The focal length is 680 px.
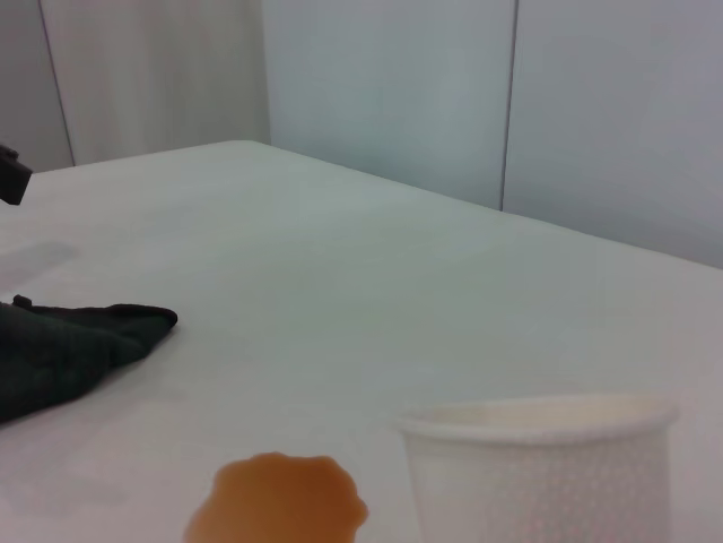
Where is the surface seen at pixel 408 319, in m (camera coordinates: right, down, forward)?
(0.023, 0.027, 0.399)

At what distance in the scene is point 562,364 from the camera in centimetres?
34.8

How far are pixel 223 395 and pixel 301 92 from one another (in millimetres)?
558

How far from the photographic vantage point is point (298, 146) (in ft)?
2.772

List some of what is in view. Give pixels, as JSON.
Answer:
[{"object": "paper cup", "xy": [541, 474]}]

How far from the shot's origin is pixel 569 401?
31.5 cm

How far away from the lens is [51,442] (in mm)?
294

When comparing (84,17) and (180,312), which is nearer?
(180,312)

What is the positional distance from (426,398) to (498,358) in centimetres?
5.6

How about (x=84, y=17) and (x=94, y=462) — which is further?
(x=84, y=17)

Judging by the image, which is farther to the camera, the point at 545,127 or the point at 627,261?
the point at 545,127

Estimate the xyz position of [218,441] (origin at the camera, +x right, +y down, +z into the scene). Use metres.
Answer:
(-0.064, 0.071, 0.292)

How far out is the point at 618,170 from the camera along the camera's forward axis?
51.9cm

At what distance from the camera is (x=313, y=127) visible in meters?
0.812

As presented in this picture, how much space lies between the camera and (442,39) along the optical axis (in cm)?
62.7

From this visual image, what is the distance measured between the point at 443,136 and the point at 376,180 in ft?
0.256

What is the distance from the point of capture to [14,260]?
499mm

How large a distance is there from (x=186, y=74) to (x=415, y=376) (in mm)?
837
